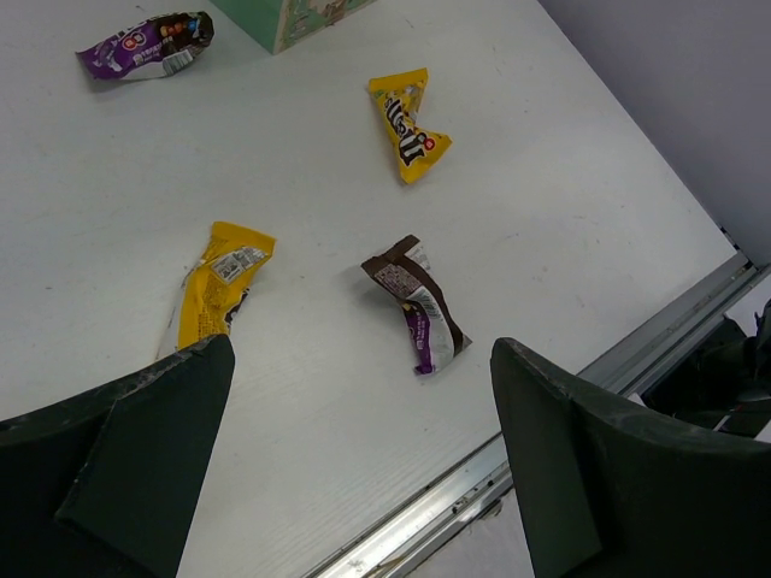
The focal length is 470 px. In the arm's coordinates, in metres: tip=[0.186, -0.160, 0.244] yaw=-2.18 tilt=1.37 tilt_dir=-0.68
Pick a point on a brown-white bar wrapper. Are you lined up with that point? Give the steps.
Brown-white bar wrapper: pixel (400, 270)
Going straight down, the gripper lands at: (257, 453)
Offset right in the image ≈ 0.094 m
Offset up in the image ≈ 0.146 m
Image right, in the arm's axes = (cos(yaw), sin(yaw)) = (cos(-2.18), sin(-2.18)) = (-0.572, -0.820)
Image up, in the arm's axes = (-sin(yaw), cos(yaw)) = (0.820, -0.572)
Move = offset right × image right + offset up × image up = 0.094 × (-0.572, -0.820) + 0.146 × (0.820, -0.572) = (0.066, -0.161) m
New position = tip + move = (0.186, -0.160) + (0.066, -0.161) = (0.252, -0.321) m
Distance to move = √(0.066² + (-0.161)²) = 0.174 m
Lined up (within 0.02 m)? 0.174 ≥ 0.02, so no
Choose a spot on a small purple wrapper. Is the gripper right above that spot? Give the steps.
Small purple wrapper: pixel (153, 48)
Going straight down, the gripper lands at: (257, 453)
Offset right in the image ≈ -0.139 m
Offset up in the image ≈ 0.332 m
Image right, in the arm's axes = (cos(yaw), sin(yaw)) = (cos(-2.18), sin(-2.18)) = (-0.572, -0.820)
Image up, in the arm's axes = (-sin(yaw), cos(yaw)) = (0.820, -0.572)
Move = offset right × image right + offset up × image up = -0.139 × (-0.572, -0.820) + 0.332 × (0.820, -0.572) = (0.352, -0.076) m
New position = tip + move = (0.186, -0.160) + (0.352, -0.076) = (0.538, -0.236) m
Distance to move = √(0.352² + (-0.076)²) = 0.360 m
Lined up (within 0.02 m)? 0.360 ≥ 0.02, so no
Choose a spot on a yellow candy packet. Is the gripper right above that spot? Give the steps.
Yellow candy packet: pixel (398, 93)
Going straight down, the gripper lands at: (257, 453)
Offset right in the image ≈ 0.095 m
Offset up in the image ≈ 0.365 m
Image right, in the arm's axes = (cos(yaw), sin(yaw)) = (cos(-2.18), sin(-2.18)) = (-0.572, -0.820)
Image up, in the arm's axes = (-sin(yaw), cos(yaw)) = (0.820, -0.572)
Move = offset right × image right + offset up × image up = 0.095 × (-0.572, -0.820) + 0.365 × (0.820, -0.572) = (0.245, -0.287) m
New position = tip + move = (0.186, -0.160) + (0.245, -0.287) = (0.431, -0.447) m
Distance to move = √(0.245² + (-0.287)²) = 0.377 m
Lined up (within 0.02 m)? 0.377 ≥ 0.02, so no
